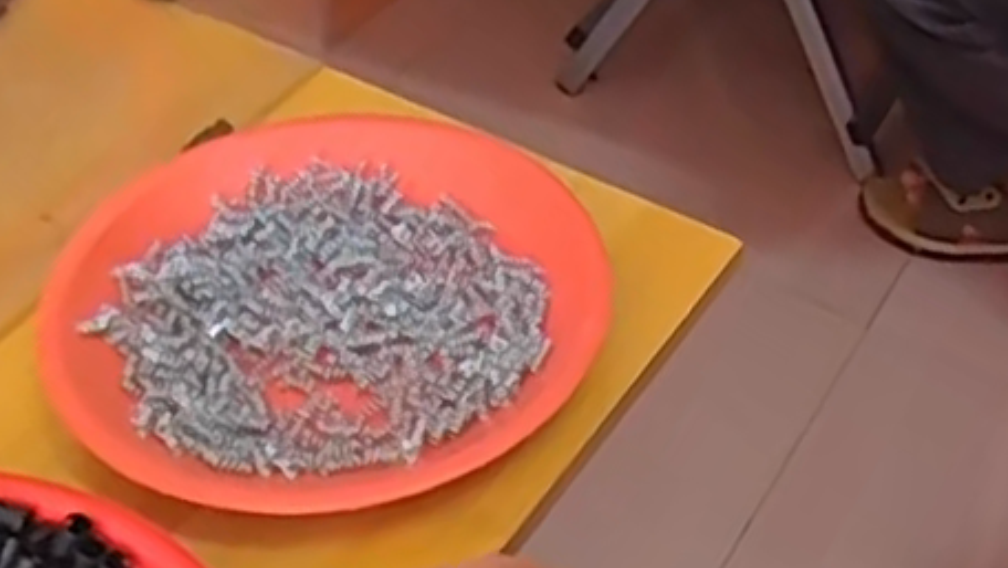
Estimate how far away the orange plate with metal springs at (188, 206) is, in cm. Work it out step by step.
Edge pixels: (40, 316), (611, 316)
Real size ≈ 21.0 cm
Apparent size = 611 - 40 = 571 px
Focal length ≈ 1280 px
Distance = focal length * real size / apparent size = 1280 * 21.0 / 571 = 47.1 cm
